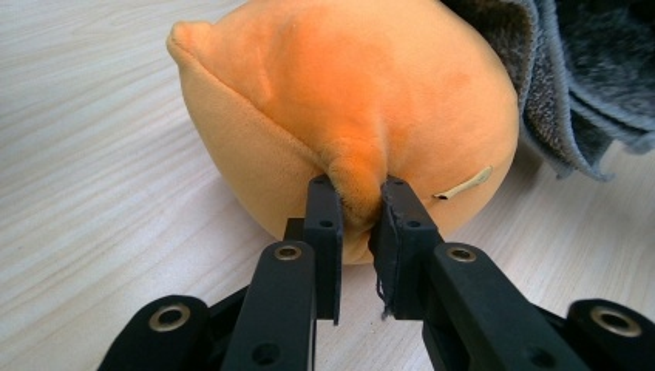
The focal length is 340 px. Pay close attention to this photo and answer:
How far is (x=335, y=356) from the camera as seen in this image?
0.138 meters

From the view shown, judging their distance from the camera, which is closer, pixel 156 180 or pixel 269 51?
pixel 269 51

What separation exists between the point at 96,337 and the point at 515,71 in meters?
0.211

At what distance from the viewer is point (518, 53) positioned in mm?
148

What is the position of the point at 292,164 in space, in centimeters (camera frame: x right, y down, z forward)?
(-1.0, -0.6, 10.2)

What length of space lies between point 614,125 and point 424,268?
0.142 meters

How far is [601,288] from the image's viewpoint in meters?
0.179

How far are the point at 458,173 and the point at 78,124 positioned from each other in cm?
20.1

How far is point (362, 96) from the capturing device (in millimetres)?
99

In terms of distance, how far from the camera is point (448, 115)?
3.96 inches

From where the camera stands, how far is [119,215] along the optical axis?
15.9 centimetres

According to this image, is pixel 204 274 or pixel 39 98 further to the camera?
pixel 39 98

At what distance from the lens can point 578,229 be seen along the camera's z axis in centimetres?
20.1

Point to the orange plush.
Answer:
[348,115]

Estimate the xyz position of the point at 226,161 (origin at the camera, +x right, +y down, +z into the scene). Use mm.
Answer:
(-34, -8, 115)

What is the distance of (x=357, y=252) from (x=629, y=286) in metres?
0.177

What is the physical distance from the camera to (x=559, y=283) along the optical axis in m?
0.177
